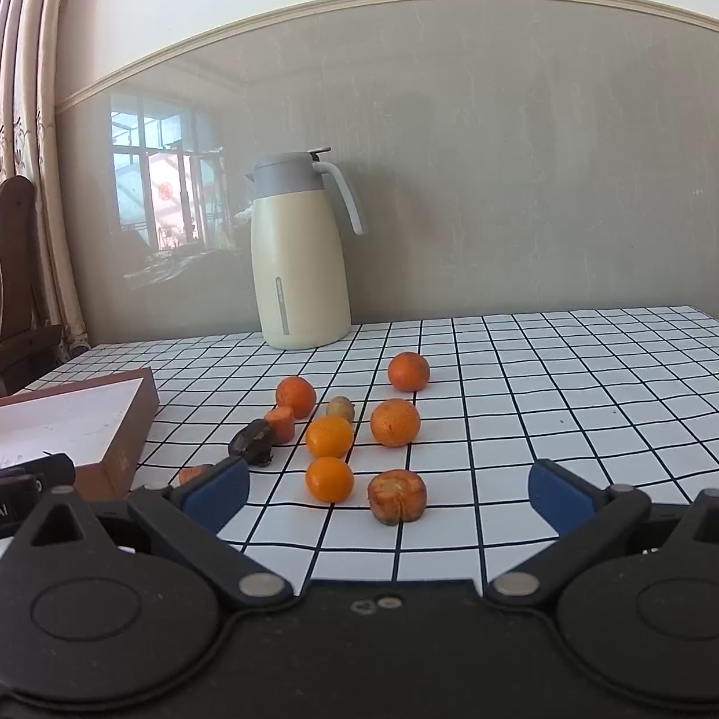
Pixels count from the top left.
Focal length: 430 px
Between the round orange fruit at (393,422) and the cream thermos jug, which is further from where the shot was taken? cream thermos jug
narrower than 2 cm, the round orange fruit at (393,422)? no
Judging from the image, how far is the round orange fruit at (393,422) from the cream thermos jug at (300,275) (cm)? 30.3
